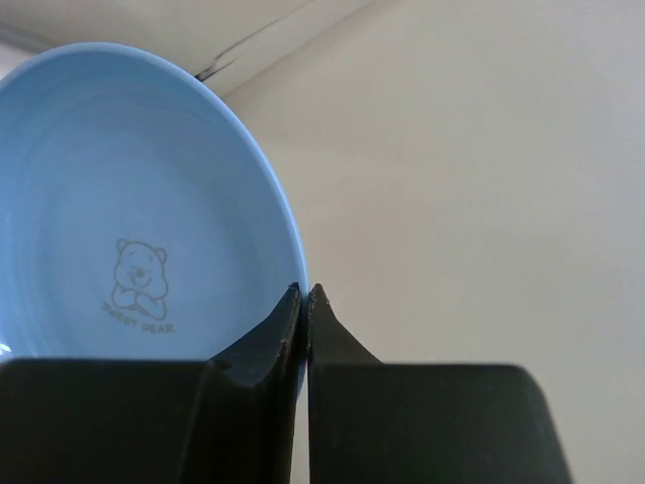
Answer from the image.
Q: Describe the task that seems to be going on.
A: The gripper seems to be picking up or placing a plate by its rim.
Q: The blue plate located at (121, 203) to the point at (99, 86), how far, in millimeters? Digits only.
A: 52
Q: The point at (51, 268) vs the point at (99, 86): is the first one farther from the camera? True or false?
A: true
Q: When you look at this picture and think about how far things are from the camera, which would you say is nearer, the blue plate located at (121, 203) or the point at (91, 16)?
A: blue plate located at (121, 203)
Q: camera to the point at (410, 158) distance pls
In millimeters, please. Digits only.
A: 457
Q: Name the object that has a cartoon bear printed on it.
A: A light blue plate or shallow bowl
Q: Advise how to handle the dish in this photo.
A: Grip it firmly by the rim and keep it steady so it doesn't slip or tilt.
